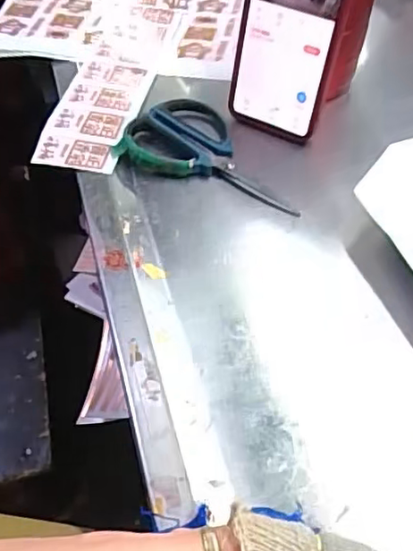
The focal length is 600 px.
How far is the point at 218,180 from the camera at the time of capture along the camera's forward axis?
1.603 ft

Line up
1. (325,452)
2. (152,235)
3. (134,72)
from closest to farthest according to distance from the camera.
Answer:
1. (325,452)
2. (152,235)
3. (134,72)

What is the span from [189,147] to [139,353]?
0.686 feet

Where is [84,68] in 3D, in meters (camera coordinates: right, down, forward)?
(-0.118, -0.197, 0.591)

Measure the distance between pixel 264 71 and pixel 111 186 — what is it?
158mm

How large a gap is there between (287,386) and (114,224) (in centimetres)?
17.6

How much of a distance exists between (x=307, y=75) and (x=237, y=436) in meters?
0.294

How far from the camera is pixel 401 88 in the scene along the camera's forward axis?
24.32 inches

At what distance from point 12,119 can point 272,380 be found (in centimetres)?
86.1

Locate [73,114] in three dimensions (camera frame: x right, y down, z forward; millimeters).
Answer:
(-116, -138, 531)

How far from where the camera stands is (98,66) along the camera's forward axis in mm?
592

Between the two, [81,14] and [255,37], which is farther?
[81,14]

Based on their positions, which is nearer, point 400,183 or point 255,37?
point 400,183

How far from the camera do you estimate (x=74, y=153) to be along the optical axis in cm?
50.2

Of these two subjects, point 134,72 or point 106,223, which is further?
point 134,72

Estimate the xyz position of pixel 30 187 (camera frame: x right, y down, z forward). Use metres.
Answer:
(-0.325, -0.161, 1.112)

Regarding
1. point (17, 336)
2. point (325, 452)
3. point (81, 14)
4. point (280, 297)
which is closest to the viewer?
point (325, 452)

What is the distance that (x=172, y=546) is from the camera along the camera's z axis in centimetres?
18.6

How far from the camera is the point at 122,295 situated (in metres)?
0.409

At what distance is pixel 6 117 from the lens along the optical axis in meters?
1.058

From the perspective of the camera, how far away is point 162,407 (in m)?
0.352

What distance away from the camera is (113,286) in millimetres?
414

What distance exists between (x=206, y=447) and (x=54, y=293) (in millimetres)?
602
